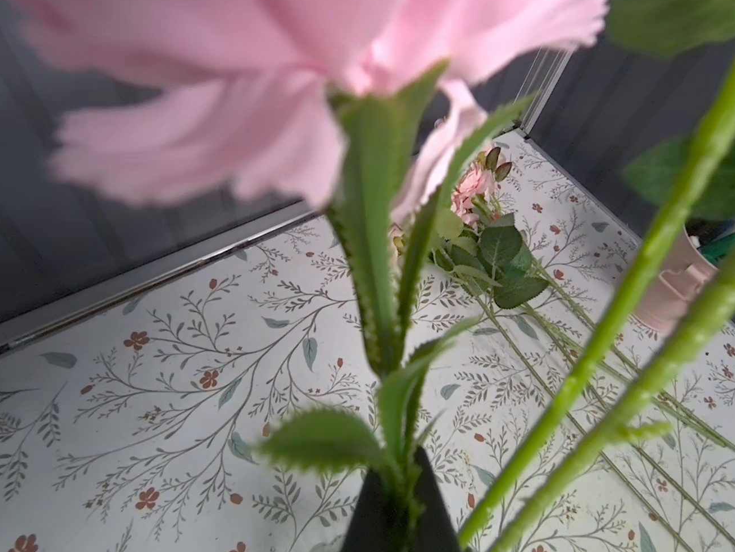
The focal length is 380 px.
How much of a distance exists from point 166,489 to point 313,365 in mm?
140

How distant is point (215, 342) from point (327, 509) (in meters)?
0.172

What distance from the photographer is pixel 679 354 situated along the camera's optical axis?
82 millimetres

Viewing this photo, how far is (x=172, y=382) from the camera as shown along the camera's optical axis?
1.170 feet

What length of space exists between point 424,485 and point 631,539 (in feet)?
1.277

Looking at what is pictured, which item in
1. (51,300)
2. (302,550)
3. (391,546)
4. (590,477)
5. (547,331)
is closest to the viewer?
(391,546)

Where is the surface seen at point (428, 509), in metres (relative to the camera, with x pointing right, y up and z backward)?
(0.012, -0.041, -0.074)

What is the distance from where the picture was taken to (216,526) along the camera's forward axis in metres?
0.310

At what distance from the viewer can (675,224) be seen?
6.9 centimetres

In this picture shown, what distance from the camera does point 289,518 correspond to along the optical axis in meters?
0.317

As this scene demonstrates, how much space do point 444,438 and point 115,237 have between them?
1.160ft

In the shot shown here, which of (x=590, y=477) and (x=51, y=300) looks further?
(x=51, y=300)

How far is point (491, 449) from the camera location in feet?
1.192

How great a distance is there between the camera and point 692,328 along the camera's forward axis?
0.079m

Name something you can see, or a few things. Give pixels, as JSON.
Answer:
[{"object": "ruffled pink flower", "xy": [266, 46]}]

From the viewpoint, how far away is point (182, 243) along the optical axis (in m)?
0.421

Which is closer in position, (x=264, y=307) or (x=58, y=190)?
(x=58, y=190)

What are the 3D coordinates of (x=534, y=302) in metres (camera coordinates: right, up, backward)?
(0.206, -0.030, -0.455)
